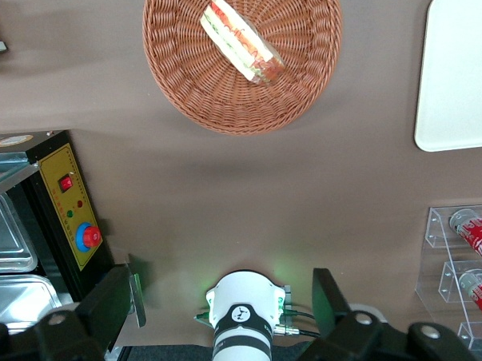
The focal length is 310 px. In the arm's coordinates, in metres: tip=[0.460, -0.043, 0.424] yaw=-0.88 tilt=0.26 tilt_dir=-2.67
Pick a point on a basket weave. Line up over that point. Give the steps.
Basket weave: pixel (295, 13)
Going straight down, the gripper lands at: (251, 108)
Gap right in the picture ≈ 0.069 m
Gap up in the picture ≈ 0.146 m
Picture right, in the arm's axes = (cos(yaw), sin(yaw)) = (cos(-0.88), sin(-0.88)) = (0.637, -0.771)
Picture up, in the arm's axes = (-sin(yaw), cos(yaw)) = (0.771, 0.637)
Move = gap right × picture right + gap up × picture up = 0.069 × (0.637, -0.771) + 0.146 × (0.771, 0.637) = (0.157, 0.040) m
New position = tip + move = (0.460, -0.043) + (0.157, 0.040) = (0.617, -0.003) m
Distance to move = √(0.157² + 0.040²) = 0.162 m
Lined up already (within 0.02 m)? 0.162 ≥ 0.02, so no
